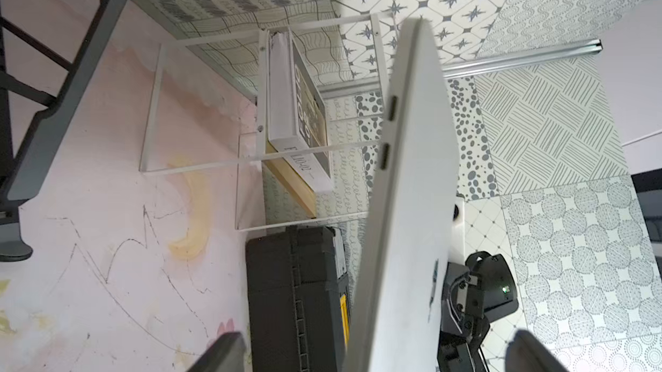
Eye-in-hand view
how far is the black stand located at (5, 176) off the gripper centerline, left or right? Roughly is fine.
The off-center distance of the black stand located at (5, 176) from the gripper centerline is 29 centimeters to the left.
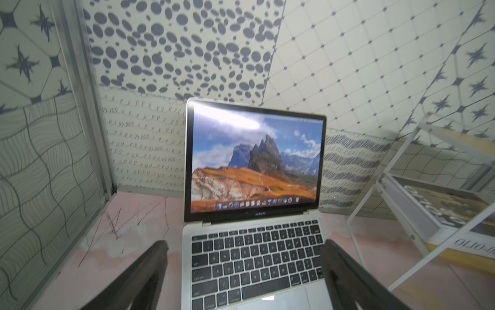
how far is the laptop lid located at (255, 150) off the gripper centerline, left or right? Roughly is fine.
The off-center distance of the laptop lid located at (255, 150) from the gripper centerline is 2 centimeters to the right.
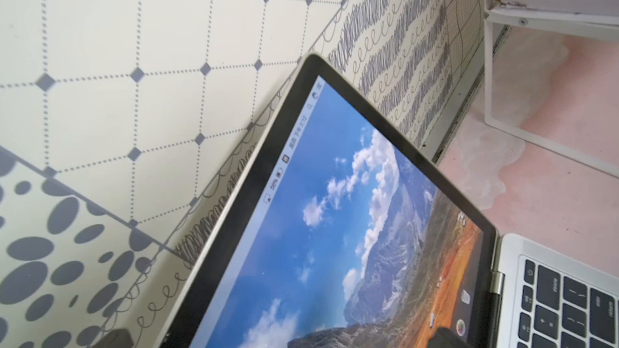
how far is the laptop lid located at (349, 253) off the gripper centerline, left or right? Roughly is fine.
The off-center distance of the laptop lid located at (349, 253) from the gripper centerline is 4 centimeters to the right.
